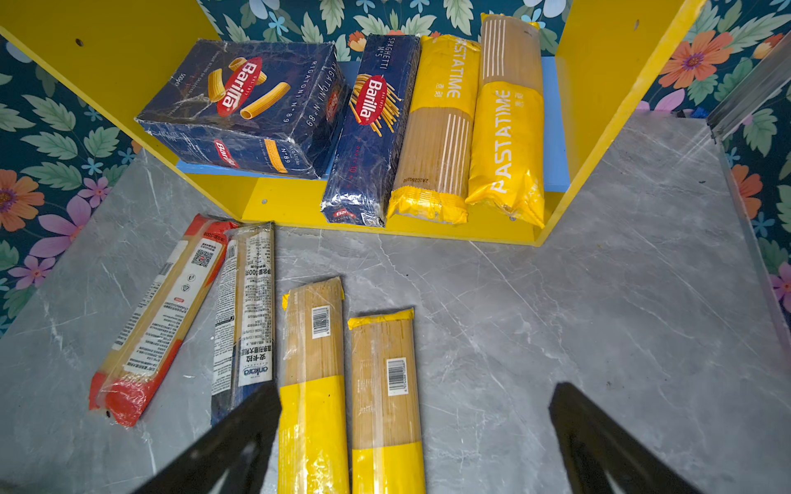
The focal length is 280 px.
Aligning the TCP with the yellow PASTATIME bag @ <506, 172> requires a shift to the right.
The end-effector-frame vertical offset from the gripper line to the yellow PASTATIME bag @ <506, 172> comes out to 1.0 in up.
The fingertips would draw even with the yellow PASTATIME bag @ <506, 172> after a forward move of 7.3 in.
